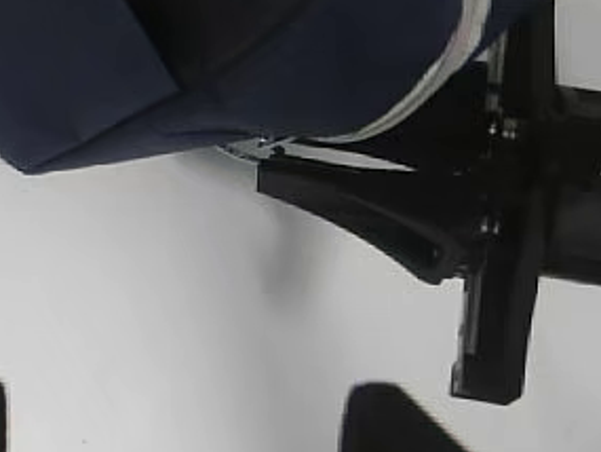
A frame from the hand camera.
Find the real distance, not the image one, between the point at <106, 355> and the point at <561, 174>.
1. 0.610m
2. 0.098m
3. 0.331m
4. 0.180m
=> 4
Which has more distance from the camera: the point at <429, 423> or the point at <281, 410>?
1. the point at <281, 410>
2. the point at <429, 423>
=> 1
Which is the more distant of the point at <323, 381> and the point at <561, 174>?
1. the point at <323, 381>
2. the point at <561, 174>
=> 1
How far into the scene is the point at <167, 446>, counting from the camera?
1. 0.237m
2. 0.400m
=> 2
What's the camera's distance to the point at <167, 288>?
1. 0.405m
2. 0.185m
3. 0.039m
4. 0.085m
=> 1
